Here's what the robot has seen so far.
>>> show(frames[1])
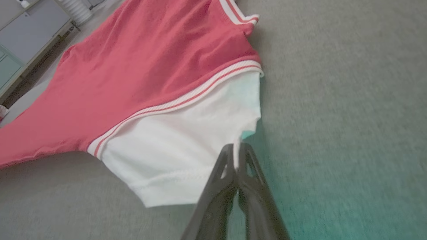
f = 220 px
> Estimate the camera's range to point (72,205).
About 20.0 centimetres.
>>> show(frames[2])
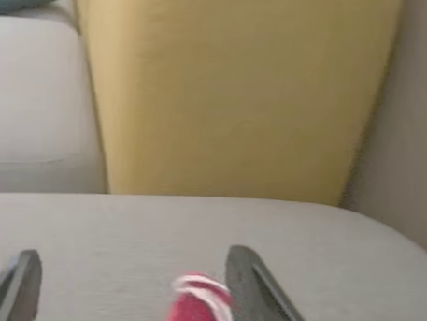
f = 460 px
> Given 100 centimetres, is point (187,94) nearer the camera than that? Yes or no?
Yes.
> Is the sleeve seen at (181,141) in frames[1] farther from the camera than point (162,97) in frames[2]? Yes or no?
No.
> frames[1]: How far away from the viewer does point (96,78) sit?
About 29.2 centimetres.
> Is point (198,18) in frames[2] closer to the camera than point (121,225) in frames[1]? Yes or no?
No.
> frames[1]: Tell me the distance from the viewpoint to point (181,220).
About 14.3 centimetres.
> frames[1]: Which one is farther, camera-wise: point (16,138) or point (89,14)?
Point (89,14).
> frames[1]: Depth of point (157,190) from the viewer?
About 14.2 centimetres.
